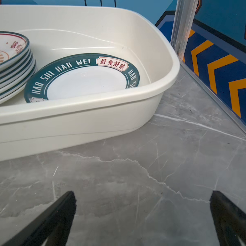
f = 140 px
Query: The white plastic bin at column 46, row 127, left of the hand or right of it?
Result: Left for the white plastic bin at column 46, row 127.
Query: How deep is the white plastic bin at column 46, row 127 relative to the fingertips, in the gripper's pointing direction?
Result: The white plastic bin at column 46, row 127: 52 millimeters.
